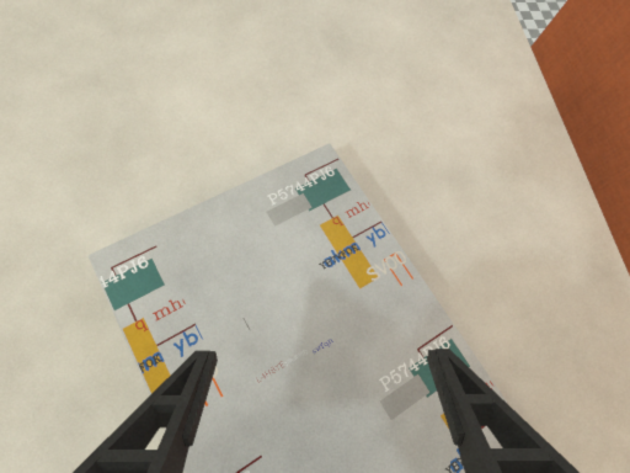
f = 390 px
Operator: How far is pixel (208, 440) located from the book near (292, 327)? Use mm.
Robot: Roughly 58 mm.
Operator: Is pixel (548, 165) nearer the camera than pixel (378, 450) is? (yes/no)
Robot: No
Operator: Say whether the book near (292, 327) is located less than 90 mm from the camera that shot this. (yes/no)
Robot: No
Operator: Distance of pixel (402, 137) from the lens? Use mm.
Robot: Roughly 260 mm from the viewpoint.
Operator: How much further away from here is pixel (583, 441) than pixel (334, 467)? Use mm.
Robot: 41 mm.
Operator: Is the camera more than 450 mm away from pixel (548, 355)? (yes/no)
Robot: No
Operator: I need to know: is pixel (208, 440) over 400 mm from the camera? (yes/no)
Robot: No
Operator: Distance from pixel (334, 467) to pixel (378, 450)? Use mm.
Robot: The distance is about 21 mm.
